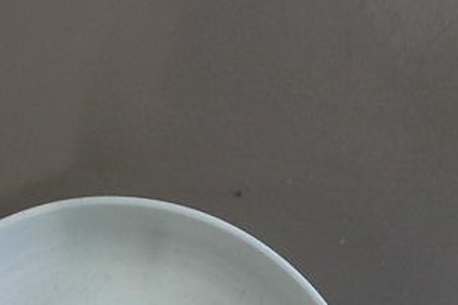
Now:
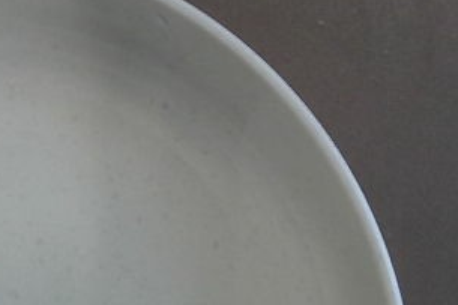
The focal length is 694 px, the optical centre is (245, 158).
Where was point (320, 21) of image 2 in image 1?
[341, 241]
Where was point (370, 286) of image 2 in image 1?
out of view
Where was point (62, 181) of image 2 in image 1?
out of view
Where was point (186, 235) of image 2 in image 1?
out of view
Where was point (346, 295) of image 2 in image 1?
out of view
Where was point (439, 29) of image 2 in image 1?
[416, 251]
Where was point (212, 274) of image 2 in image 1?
out of view
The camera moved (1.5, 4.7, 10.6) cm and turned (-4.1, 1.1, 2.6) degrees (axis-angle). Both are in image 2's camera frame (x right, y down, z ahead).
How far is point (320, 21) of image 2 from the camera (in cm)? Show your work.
In image 1: (341, 241)
Lens distortion: small
Without the rotation = (341, 241) rotated by (4.1, -1.1, -2.6) degrees = (329, 187)
Shift in y = 187 - 21 = 166 px
Pixels from centre = 187 - 158 = 29 px
Depth = (focal length × move down - pixels from centre × move ahead) / shift = (694 × 4.7 - 29 × 10.6) / 166 = (3261.8 - 307.4) / 166 = 2954.4 / 166 = 17.8 cm
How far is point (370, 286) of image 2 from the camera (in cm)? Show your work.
In image 1: out of view, so can't triangulate
Estimated depth ≈ 14.6 cm
